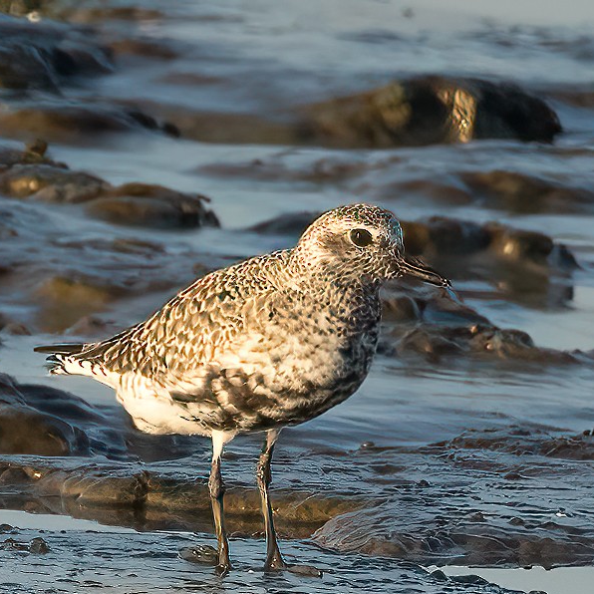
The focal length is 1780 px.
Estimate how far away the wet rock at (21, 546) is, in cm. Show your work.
Edge pixels: (1, 545), (48, 545)
Real size ~ 18.2 cm
Size in pixels = 48 - 1 = 47 px
Distance = focal length * real size / size in pixels = 1780 * 18.2 / 47 = 689.3 cm
